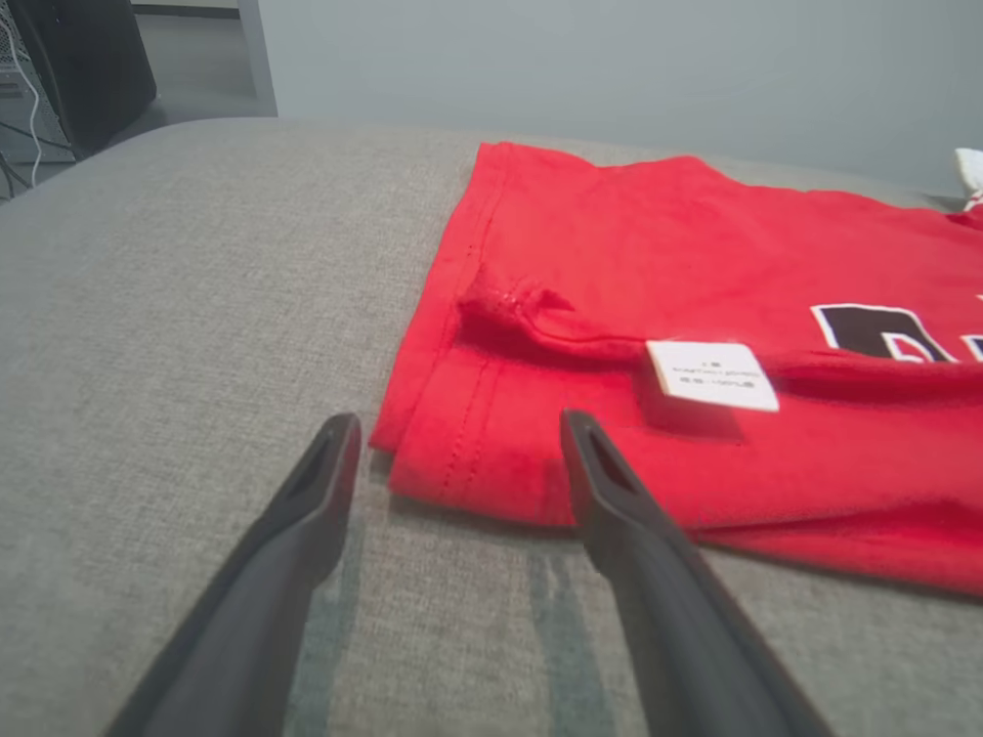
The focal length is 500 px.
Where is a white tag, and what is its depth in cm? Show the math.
Location: (708, 372)
Opposite edges: (655, 366), (767, 379)
Span in the image = sqrt((767 - 655)^2 + (379 - 366)^2) = 113 px
True span: about 2.7 cm
Distance from the camera = focal length * true span / span in the image = 500 * 2.7 / 113 = 11.9 cm
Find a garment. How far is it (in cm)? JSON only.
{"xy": [926, 472], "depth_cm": 12.1}
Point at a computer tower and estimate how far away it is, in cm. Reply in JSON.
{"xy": [80, 49], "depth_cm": 100.2}
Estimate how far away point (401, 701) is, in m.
0.104
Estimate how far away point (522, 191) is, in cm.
23.4
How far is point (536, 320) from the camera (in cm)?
15.0
